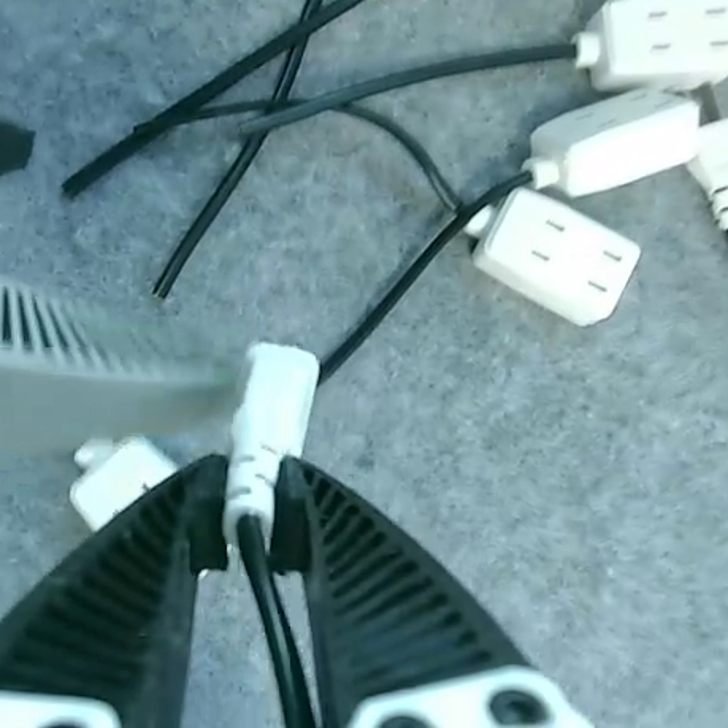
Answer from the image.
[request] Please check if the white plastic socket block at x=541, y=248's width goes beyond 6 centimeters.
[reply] no
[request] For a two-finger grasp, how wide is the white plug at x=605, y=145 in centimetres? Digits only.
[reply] 3.2
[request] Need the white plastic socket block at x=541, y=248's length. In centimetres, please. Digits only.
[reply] 5.1
